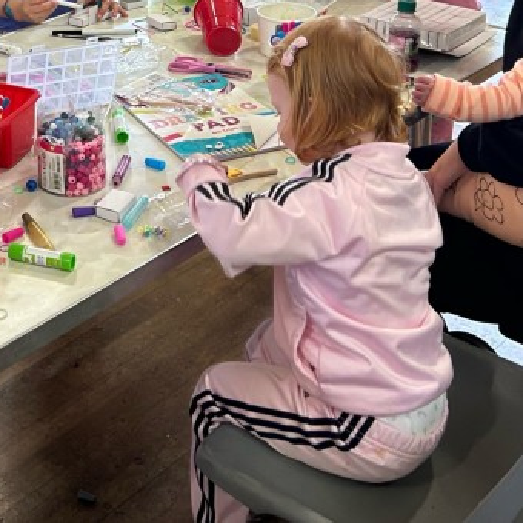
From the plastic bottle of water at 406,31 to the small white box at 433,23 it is 0.07 meters.
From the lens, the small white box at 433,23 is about 2.54 meters away.
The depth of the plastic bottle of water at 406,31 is 2.50 meters.
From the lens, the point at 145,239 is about 1.99 meters away.
